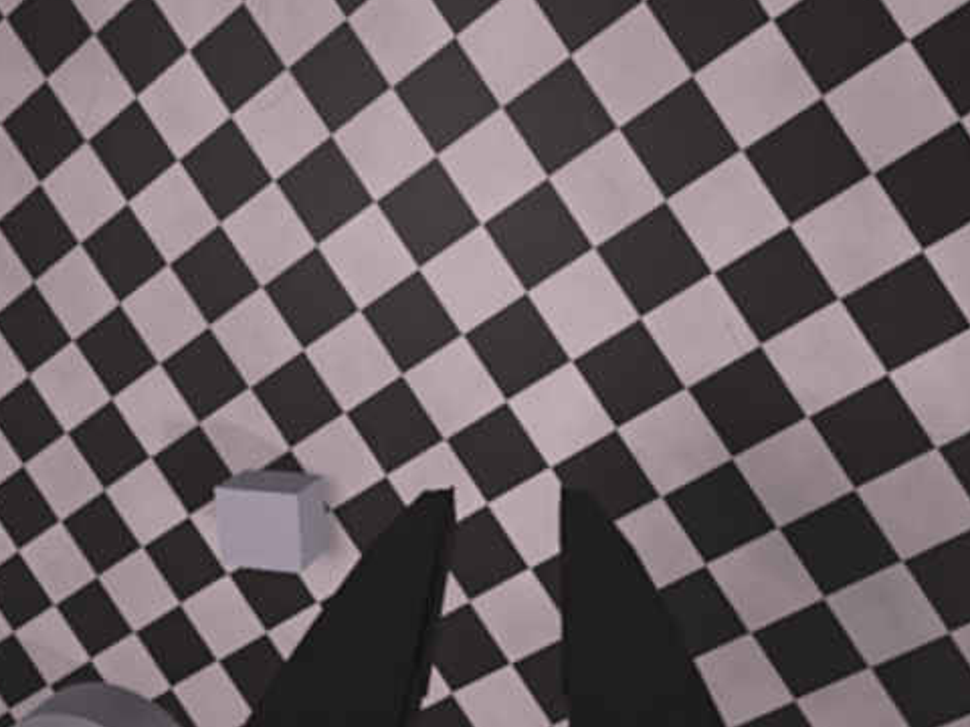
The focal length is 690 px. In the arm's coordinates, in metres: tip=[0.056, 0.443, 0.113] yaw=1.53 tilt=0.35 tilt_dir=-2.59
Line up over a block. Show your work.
Block: pixel (271, 520)
Going straight down, the gripper lands at: (576, 390)
Offset right in the picture ≈ -0.099 m
Offset up in the picture ≈ -0.046 m
Picture right, in the arm's axes = (cos(yaw), sin(yaw)) = (cos(1.53), sin(1.53)) = (0.041, 0.999)
Picture up, in the arm's axes = (-sin(yaw), cos(yaw)) = (-0.999, 0.041)
Move = offset right × picture right + offset up × picture up = -0.099 × (0.041, 0.999) + (-0.046) × (-0.999, 0.041) = (0.042, -0.101) m
Target = tip + move = (0.056, 0.443) + (0.042, -0.101) = (0.098, 0.342) m
Length of the move = √(0.042² + (-0.101)²) = 0.109 m
Already lined up (within 0.02 m)? 0.109 ≥ 0.02, so no
